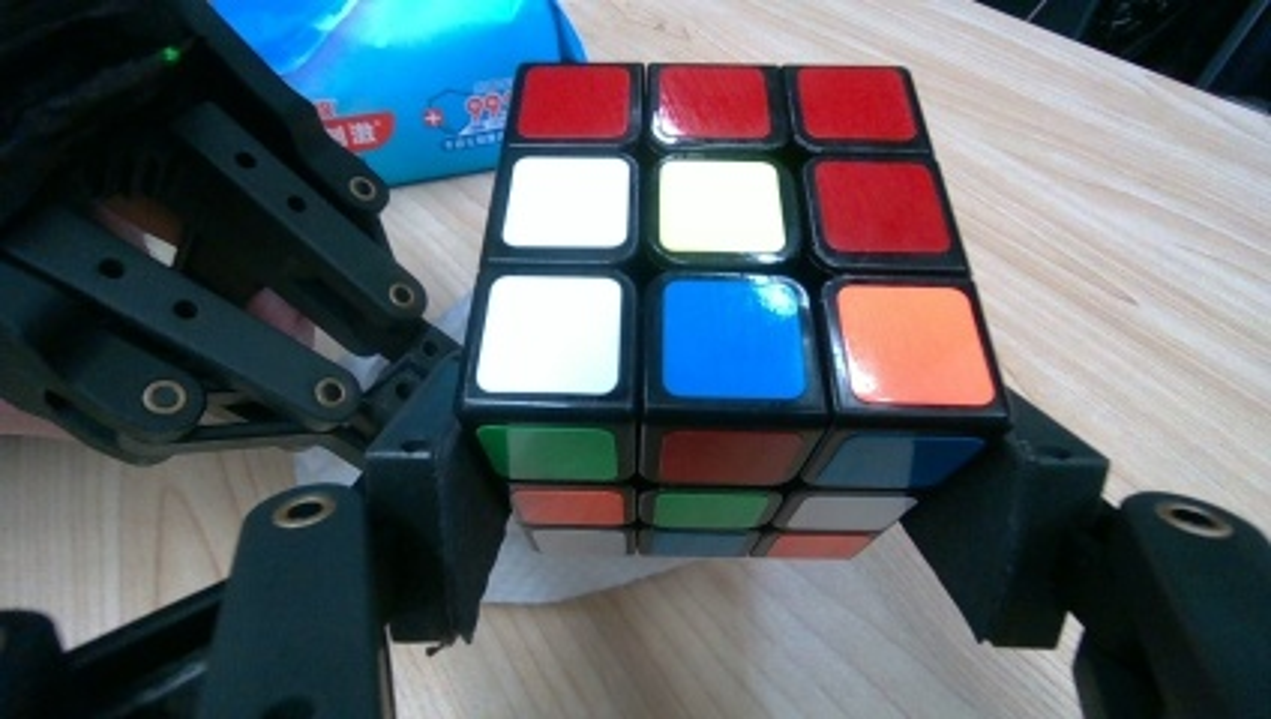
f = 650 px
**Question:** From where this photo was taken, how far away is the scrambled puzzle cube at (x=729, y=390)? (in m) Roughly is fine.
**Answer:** approx. 0.06 meters

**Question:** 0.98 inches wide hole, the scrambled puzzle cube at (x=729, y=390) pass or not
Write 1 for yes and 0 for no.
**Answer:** 0

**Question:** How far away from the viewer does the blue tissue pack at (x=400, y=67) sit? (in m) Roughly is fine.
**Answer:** approx. 0.22 meters

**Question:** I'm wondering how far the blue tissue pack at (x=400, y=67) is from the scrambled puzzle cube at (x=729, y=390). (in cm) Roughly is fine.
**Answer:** approx. 20 centimeters

